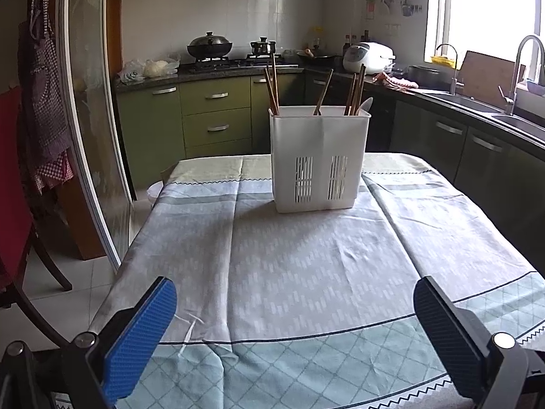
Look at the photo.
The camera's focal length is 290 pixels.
Can you estimate how wide the white utensil holder seen at 316,152 actually is?
Options: 13.7 cm | 7.8 cm

13.7 cm

What distance separates the rice cooker from the camera?
Options: 156.2 cm | 1343.6 cm | 320.1 cm | 655.8 cm

156.2 cm

